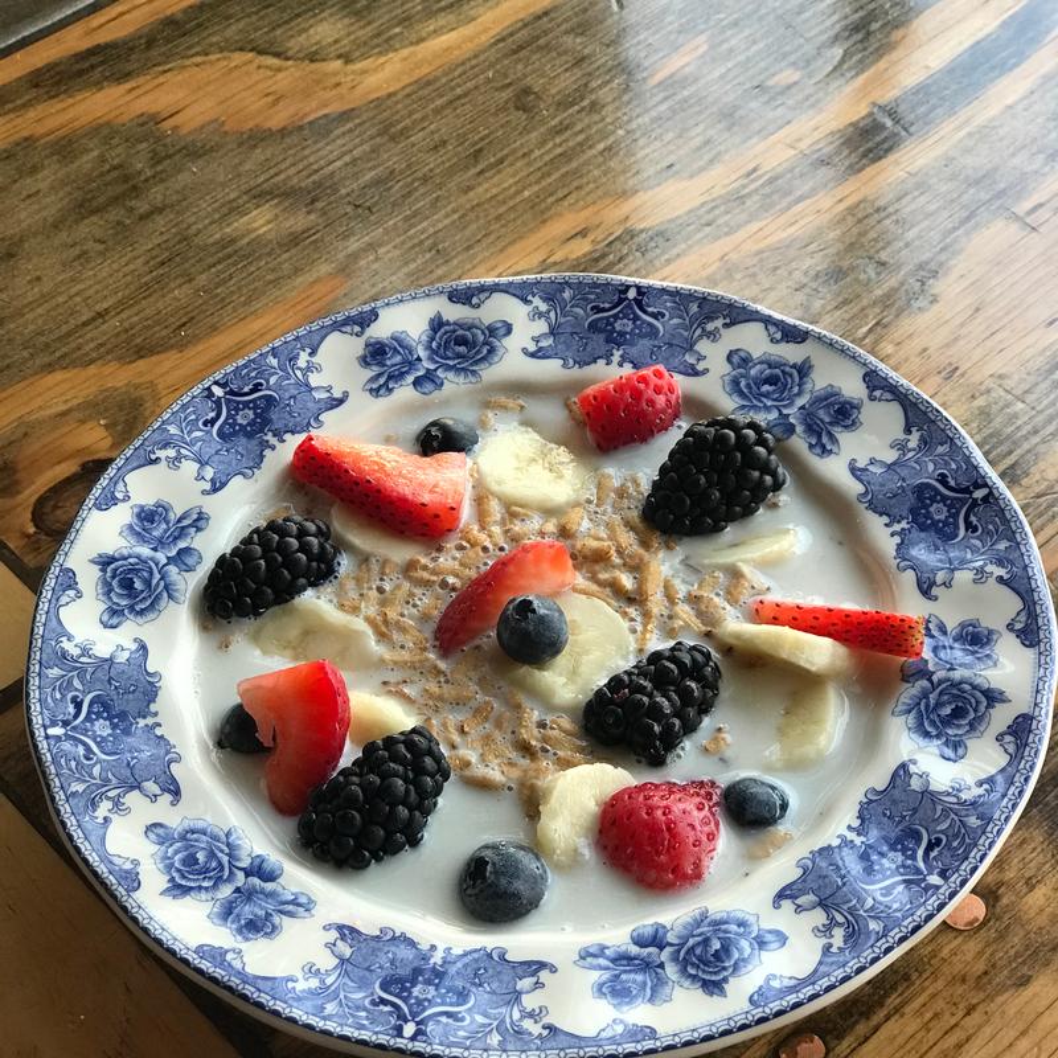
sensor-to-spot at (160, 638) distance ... 41 centimetres.
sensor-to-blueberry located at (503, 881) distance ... 37 centimetres.
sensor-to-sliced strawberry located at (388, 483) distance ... 43 centimetres.
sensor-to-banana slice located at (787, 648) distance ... 40 centimetres.
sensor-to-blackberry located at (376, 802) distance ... 37 centimetres.
